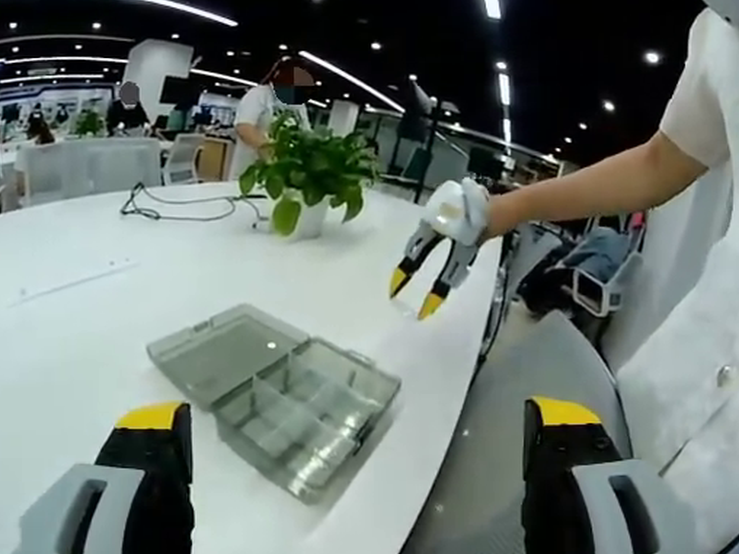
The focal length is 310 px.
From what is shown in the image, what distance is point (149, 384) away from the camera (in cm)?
25.2

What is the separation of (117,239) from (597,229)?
9.760 ft

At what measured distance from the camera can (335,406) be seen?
0.318 meters

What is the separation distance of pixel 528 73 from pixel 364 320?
4.598 m

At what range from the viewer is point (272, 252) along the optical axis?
661 millimetres

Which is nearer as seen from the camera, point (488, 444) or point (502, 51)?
point (488, 444)

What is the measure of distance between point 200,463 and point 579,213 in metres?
0.530

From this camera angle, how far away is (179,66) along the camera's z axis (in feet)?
12.328

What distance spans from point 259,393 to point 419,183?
2.092 m

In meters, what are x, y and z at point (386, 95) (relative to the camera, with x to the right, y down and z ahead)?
(0.359, -3.487, 5.161)

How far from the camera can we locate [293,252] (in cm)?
69.1

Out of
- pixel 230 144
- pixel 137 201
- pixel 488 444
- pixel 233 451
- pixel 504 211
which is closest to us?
pixel 233 451

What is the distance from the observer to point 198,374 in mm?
265

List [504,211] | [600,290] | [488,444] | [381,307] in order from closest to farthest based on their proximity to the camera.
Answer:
[488,444], [504,211], [381,307], [600,290]

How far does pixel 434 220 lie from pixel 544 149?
6.668 m

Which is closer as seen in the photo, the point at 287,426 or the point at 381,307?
the point at 287,426

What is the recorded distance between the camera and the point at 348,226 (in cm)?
102.0

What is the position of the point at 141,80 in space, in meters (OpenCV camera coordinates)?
(-3.809, -3.326, 3.288)

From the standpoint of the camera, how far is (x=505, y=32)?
2484 mm

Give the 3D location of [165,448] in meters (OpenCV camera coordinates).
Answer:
(-0.057, 0.050, 0.063)

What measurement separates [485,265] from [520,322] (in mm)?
1703

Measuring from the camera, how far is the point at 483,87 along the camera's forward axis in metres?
4.121

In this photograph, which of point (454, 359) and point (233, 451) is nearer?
point (233, 451)
